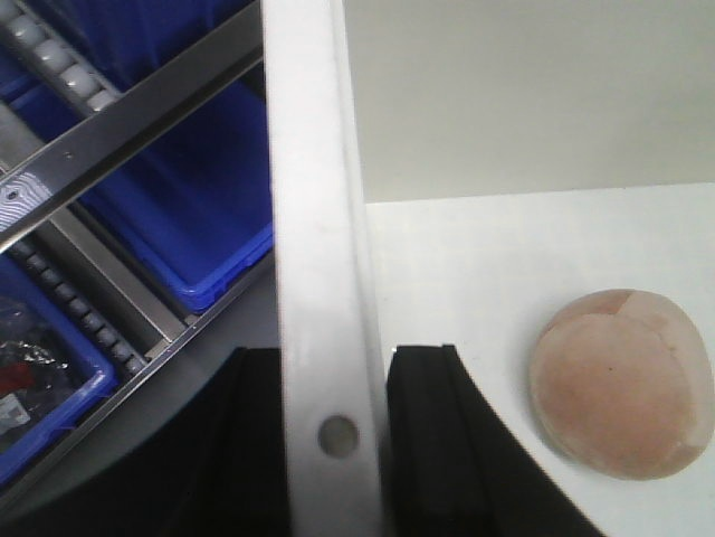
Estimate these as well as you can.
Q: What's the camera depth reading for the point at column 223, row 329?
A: Looks like 42.5 inches.
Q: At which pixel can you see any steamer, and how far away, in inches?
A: I don't see any steamer in this image.
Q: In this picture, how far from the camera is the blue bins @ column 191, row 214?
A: Maybe 36.6 inches.
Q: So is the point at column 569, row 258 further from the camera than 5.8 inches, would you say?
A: yes
